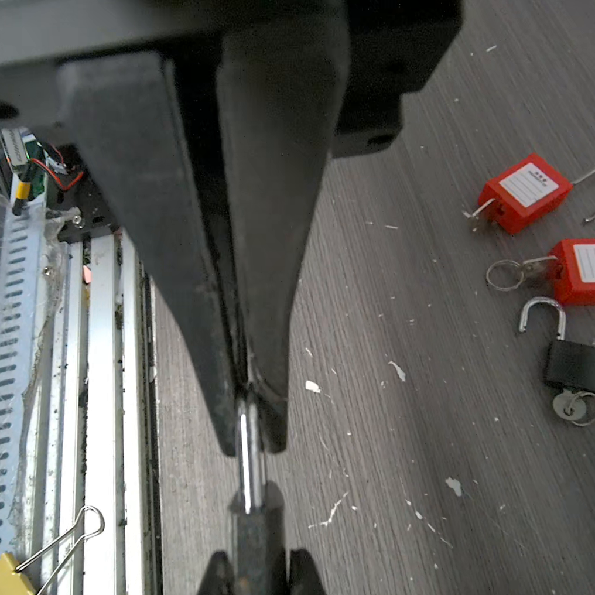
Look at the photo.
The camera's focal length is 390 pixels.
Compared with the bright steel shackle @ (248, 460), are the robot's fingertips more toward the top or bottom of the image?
The robot's fingertips are nearer the bottom of the image than the bright steel shackle @ (248, 460).
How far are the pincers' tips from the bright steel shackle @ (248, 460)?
Close to 2.8 centimeters.
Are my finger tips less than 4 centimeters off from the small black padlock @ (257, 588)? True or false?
True
